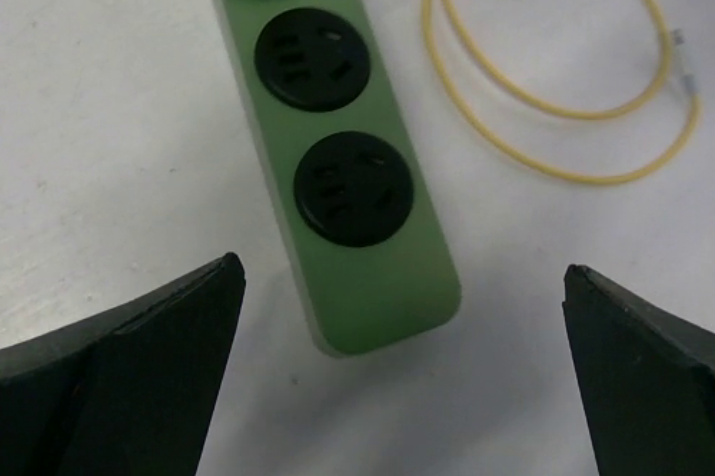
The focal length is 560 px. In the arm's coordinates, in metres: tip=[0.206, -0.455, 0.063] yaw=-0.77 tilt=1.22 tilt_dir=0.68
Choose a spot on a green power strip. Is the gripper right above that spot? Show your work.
Green power strip: pixel (376, 293)
Spot straight below the gripper: (385, 286)
Gap right in the image ≈ -0.002 m
Gap up in the image ≈ -0.002 m
Image right, in the arm's axes = (cos(yaw), sin(yaw)) = (cos(-0.77), sin(-0.77)) = (0.718, -0.696)
Image up, in the arm's axes = (-sin(yaw), cos(yaw)) = (0.696, 0.718)
Move = gap right * image right + gap up * image up = -0.002 * (0.718, -0.696) + (-0.002) * (0.696, 0.718) = (-0.003, 0.000) m
Target = tip + move = (0.206, -0.455) + (-0.003, 0.000) = (0.203, -0.455) m
Distance to move = sqrt((-0.003)^2 + 0.000^2) = 0.003 m
Lined up (within 0.02 m)? 0.003 < 0.02, so yes
